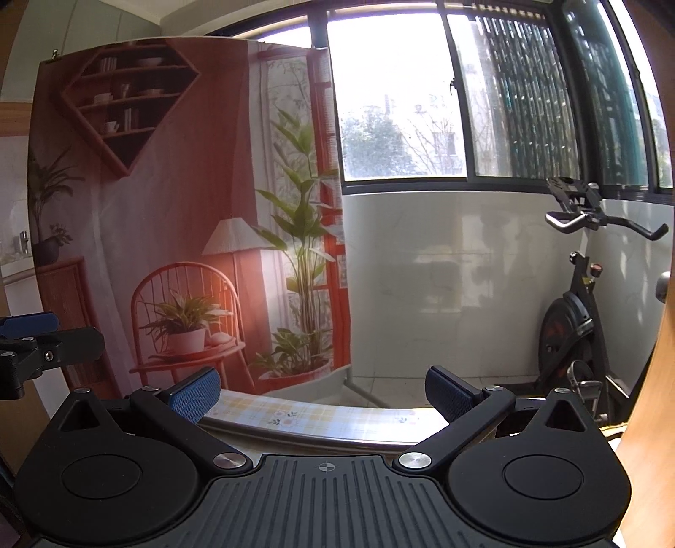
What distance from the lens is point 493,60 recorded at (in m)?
1.199

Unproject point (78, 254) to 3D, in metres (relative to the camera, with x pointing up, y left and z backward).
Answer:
(0.137, 0.827, -0.826)

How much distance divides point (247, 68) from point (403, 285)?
1217 millimetres

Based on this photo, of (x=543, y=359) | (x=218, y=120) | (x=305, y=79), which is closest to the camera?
(x=218, y=120)

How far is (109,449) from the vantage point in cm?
5.2

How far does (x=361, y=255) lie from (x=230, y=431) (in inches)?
44.17

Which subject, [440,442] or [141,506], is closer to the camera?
[141,506]

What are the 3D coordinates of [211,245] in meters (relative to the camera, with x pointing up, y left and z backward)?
(0.177, 0.397, -1.071)

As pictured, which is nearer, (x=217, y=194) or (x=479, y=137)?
(x=217, y=194)

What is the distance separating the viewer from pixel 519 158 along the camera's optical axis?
135.2 centimetres

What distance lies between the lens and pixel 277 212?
117.9 centimetres

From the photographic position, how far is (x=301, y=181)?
1.204 m

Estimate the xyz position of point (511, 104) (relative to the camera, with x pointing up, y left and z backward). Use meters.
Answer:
(1.056, -1.040, -1.283)

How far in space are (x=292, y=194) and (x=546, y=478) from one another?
4.073 feet

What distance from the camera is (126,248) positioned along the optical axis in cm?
92.0

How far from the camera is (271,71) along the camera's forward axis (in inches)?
40.45

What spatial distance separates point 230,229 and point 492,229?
1.178 meters

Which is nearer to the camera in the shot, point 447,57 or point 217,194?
point 217,194

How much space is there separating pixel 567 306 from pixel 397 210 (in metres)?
0.904

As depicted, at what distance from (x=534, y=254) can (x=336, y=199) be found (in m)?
1.013

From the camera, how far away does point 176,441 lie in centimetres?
6.4

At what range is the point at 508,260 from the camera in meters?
1.358

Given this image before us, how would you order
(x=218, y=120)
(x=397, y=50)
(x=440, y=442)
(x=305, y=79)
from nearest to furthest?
(x=440, y=442) → (x=218, y=120) → (x=305, y=79) → (x=397, y=50)
